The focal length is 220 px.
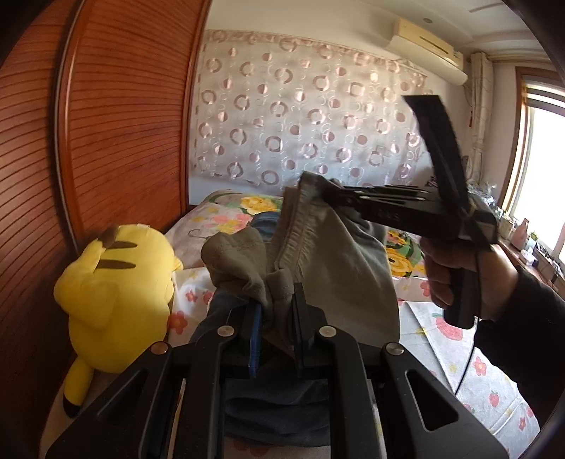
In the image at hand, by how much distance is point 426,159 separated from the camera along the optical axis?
5.509 feet

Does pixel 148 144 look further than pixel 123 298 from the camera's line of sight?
Yes

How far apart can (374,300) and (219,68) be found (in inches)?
81.38

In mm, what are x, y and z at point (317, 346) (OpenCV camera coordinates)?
(15, 40, 74)

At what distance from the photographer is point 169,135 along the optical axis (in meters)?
0.757

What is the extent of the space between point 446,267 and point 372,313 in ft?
0.242

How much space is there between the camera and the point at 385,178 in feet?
5.981

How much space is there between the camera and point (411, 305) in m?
0.308

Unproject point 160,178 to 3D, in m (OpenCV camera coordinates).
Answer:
(-0.474, -0.246, 0.774)

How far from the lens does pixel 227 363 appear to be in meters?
0.066

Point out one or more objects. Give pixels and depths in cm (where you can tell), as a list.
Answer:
- patterned curtain (300, 117): 163.0 cm
- grey-green pants (317, 247)
- slatted wooden wardrobe (117, 123): 43.9 cm
- window (544, 176)
- yellow plush toy (117, 293): 29.6 cm

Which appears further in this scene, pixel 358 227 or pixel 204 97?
pixel 204 97

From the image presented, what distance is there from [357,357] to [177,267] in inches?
21.15

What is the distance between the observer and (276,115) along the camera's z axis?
1631 mm

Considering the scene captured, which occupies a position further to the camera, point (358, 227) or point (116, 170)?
point (116, 170)

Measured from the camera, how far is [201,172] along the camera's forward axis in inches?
74.89

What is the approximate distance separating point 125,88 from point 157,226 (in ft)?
1.873

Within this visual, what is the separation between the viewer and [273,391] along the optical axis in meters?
0.116
